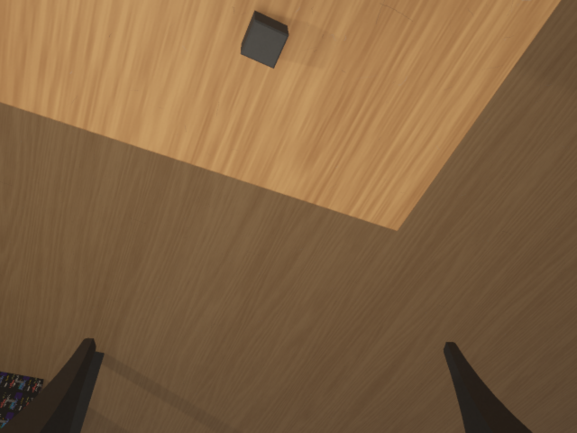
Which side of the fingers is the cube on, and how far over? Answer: left by 0.9 centimetres
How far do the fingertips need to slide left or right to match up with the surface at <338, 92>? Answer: right by 5.3 centimetres
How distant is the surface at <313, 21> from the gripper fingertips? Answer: roughly 31.1 centimetres
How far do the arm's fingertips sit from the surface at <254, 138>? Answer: roughly 32.4 centimetres
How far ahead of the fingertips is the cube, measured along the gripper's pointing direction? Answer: roughly 28.0 centimetres
